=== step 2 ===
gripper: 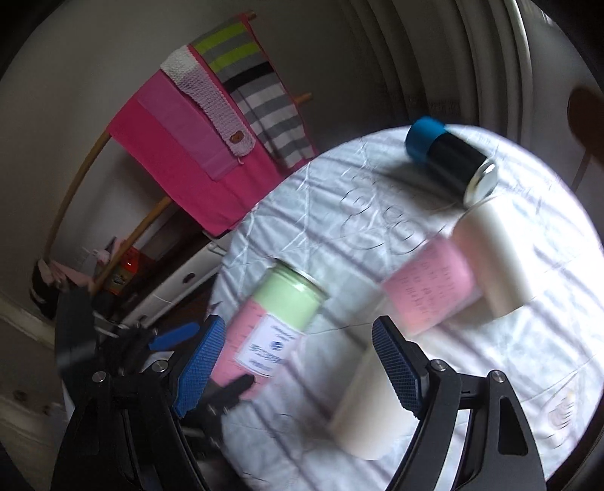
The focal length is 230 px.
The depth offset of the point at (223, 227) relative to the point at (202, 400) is ninety-six centimetres.
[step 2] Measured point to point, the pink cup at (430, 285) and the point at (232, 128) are ninety-two centimetres apart.
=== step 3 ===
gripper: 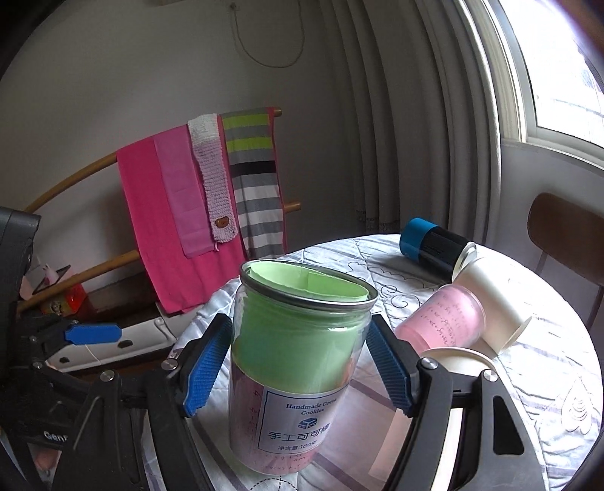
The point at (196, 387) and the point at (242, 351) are three centimetres apart.
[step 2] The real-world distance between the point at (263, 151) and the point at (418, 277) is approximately ninety-two centimetres.
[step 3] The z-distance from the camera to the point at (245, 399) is nine centimetres.
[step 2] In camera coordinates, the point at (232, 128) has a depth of eighty centimetres.
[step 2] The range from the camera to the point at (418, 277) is fifteen centimetres.
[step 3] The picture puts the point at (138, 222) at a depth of eighty-one centimetres.
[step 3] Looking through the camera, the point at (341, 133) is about one hundred twenty-six centimetres away.
